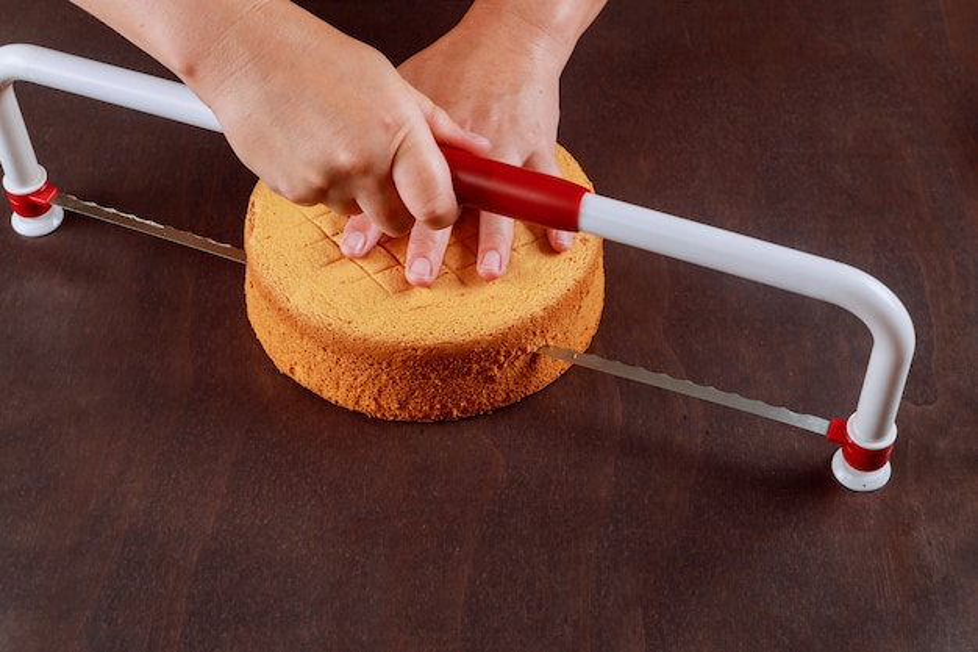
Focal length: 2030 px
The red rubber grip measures 2.6cm across.
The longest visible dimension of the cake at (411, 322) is 19.0cm.
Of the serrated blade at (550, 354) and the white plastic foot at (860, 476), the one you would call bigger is the serrated blade.
